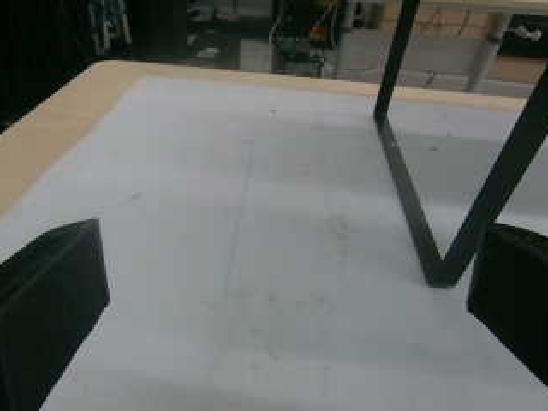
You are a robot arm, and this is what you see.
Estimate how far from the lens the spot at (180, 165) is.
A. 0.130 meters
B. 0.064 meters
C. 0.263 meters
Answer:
C. 0.263 meters
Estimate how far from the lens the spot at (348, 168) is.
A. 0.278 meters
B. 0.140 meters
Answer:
A. 0.278 meters
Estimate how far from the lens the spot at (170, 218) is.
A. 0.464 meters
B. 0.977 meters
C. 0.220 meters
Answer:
C. 0.220 meters
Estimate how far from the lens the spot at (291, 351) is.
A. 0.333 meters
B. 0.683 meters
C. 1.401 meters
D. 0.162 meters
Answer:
D. 0.162 meters
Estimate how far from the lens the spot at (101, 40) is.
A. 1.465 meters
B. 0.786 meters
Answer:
A. 1.465 meters
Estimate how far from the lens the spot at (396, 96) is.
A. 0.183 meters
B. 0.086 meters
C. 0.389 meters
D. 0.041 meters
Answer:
C. 0.389 meters
